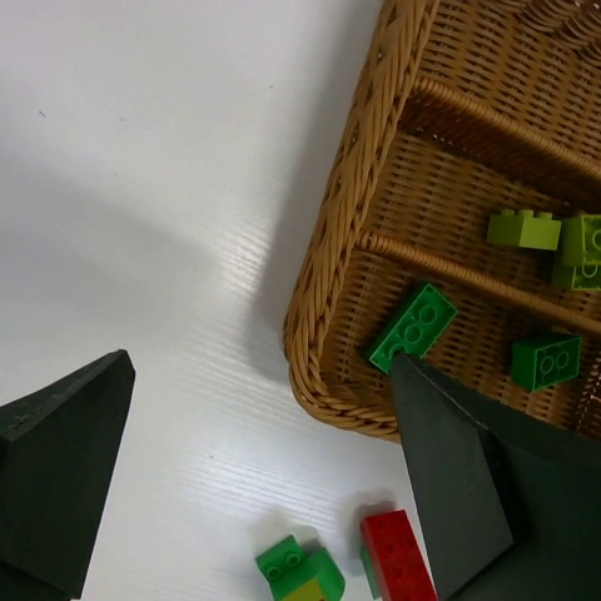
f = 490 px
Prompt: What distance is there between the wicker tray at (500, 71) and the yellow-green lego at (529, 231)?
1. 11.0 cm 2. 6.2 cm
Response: 1. 11.0 cm

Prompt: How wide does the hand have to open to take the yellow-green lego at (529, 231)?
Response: 2.4 cm

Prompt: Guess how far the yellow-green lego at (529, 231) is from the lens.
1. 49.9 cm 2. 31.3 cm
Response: 2. 31.3 cm

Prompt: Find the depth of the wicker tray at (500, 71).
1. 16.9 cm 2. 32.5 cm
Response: 2. 32.5 cm

